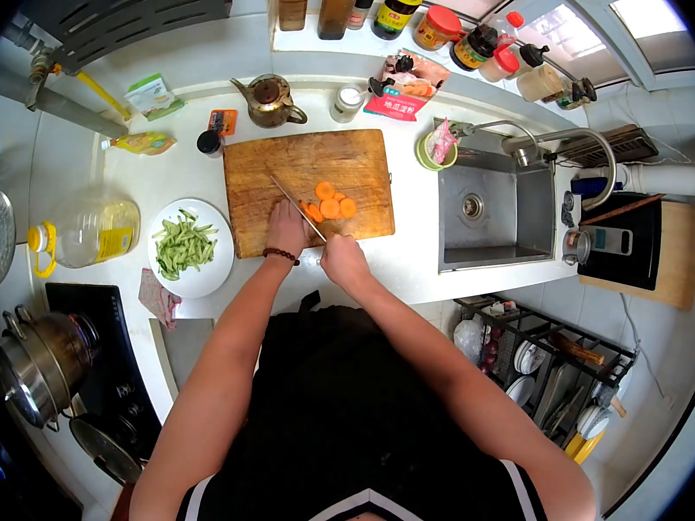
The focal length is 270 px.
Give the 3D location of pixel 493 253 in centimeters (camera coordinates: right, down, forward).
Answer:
(60.9, -2.8, 99.5)

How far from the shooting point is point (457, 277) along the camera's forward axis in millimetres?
749

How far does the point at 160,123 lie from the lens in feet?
1.643

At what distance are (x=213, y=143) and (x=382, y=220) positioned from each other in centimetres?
44.2

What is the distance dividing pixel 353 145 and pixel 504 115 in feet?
1.750

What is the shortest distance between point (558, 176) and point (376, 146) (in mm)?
808

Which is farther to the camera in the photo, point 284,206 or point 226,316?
point 284,206

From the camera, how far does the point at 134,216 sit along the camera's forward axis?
51.1 cm

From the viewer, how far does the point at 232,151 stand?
54.4 centimetres

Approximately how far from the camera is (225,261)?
23.37 inches

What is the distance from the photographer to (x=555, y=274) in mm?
845

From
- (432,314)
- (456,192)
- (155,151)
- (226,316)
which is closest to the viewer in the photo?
(226,316)

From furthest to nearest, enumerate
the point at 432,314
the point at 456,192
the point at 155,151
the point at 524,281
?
the point at 432,314 → the point at 456,192 → the point at 524,281 → the point at 155,151

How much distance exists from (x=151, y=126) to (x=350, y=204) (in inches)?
22.80

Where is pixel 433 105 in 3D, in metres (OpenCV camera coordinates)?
(0.246, -0.438, 0.639)

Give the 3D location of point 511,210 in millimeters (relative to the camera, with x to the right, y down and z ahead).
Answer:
(723, -215, 1002)

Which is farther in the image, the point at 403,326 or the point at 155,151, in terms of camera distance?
the point at 155,151

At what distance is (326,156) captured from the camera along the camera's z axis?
23.62 inches

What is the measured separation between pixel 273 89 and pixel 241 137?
17.4cm

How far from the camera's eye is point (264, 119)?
1.672 ft

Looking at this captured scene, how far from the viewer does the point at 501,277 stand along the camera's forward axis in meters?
0.793

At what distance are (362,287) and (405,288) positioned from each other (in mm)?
303
